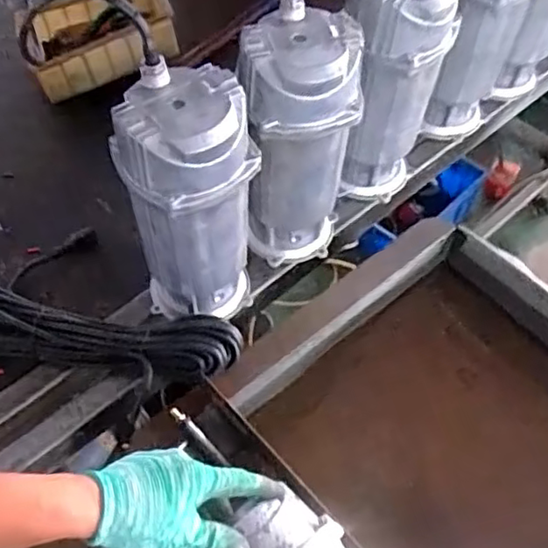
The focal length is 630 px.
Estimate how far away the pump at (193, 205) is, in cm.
69.0
